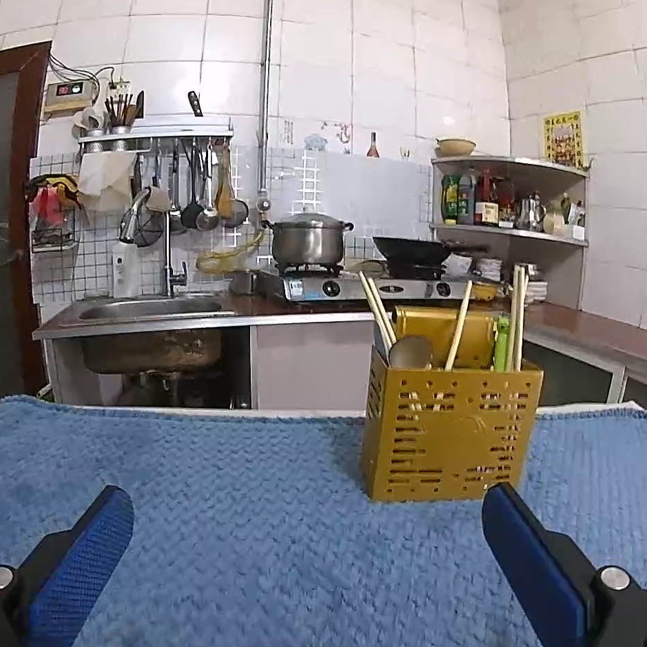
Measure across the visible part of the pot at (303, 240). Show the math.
Real span: about 17.6 cm
Edge pixels: (307, 265), (308, 212)
Apparent span = sqrt((308 - 307)^2 + (265 - 212)^2) = 53 px
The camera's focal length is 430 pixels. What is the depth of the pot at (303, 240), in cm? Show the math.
Depth = focal length * real span / apparent span = 430 * 17.6 / 53 = 142.8 cm
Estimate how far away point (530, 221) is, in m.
1.571
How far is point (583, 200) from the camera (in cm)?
151.2
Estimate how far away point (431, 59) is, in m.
1.631
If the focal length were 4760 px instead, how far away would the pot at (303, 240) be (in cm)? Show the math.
Depth = focal length * real span / apparent span = 4760 * 17.6 / 53 = 1580.7 cm
